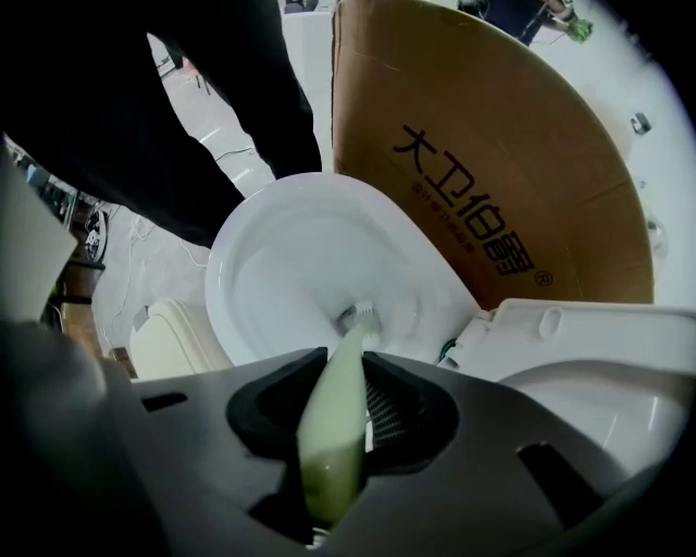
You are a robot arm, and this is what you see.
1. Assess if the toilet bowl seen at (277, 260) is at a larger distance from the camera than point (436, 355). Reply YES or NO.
YES
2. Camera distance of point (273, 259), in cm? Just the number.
31.8
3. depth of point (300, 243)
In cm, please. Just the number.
33.7
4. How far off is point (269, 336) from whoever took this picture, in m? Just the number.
0.271
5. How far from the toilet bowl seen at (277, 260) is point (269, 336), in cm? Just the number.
15.1
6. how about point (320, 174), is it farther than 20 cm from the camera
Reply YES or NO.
YES
